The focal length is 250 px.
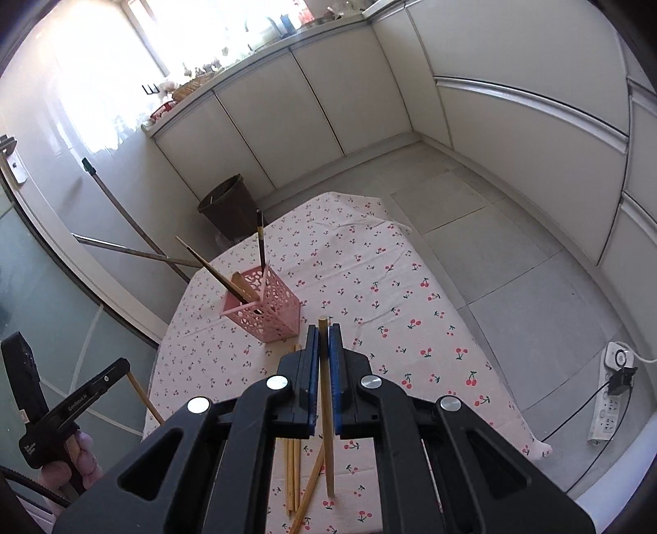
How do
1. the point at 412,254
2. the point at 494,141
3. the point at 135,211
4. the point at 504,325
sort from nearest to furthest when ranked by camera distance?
the point at 412,254 → the point at 504,325 → the point at 494,141 → the point at 135,211

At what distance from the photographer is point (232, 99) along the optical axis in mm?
914

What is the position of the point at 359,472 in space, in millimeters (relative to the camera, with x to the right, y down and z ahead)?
(38, 216, 209)

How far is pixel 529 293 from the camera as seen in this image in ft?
1.546

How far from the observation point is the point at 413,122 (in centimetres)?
107.8

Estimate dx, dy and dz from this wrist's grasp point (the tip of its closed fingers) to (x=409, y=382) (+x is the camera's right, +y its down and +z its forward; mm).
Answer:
(97, 90, 129)

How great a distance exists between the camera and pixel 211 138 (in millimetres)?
1021

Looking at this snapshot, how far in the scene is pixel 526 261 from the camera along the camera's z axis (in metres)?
0.522

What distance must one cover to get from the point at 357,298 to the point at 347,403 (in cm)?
31.3

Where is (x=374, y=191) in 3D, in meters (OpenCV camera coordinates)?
(0.219, -0.347, 1.041)

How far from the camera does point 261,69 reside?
0.842 m

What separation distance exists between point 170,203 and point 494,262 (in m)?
1.272

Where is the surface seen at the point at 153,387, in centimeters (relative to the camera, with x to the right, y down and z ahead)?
(-38.9, 26.3, 43.7)

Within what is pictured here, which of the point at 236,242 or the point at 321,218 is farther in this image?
the point at 236,242

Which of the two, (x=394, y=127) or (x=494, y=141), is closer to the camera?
(x=494, y=141)

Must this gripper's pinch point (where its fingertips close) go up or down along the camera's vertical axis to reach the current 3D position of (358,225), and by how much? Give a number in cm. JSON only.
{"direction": "up", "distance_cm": 12.7}

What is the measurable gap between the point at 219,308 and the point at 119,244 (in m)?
0.509

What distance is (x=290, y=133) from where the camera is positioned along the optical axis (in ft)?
3.556

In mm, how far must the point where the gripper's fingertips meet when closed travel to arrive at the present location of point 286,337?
266

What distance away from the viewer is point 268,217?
1.286 metres

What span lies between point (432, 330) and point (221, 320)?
1.299 ft

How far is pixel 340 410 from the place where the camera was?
0.208 feet

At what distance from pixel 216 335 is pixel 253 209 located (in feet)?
2.565

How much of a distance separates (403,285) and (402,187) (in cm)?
75.0

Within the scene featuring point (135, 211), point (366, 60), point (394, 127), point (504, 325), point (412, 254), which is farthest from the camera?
point (394, 127)

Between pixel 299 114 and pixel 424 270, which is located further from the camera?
pixel 299 114

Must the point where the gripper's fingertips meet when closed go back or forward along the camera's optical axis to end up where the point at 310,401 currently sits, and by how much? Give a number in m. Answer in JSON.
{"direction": "back", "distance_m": 0.061}
